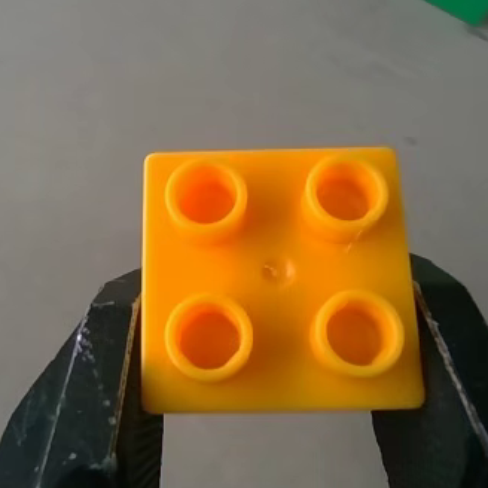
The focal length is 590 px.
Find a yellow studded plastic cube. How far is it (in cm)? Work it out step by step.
Location: (280, 289)
Edge pixels: (143, 282), (409, 277)
Span in pixels = sqrt((409 - 143)**2 + (282 - 277)**2) = 266 px
Real span ~ 3.4 cm
Distance from the camera = focal length * real span / span in pixels = 590 * 3.4 / 266 = 7.5 cm
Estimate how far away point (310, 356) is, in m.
0.071
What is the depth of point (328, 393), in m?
0.070
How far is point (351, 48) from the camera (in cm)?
16.8
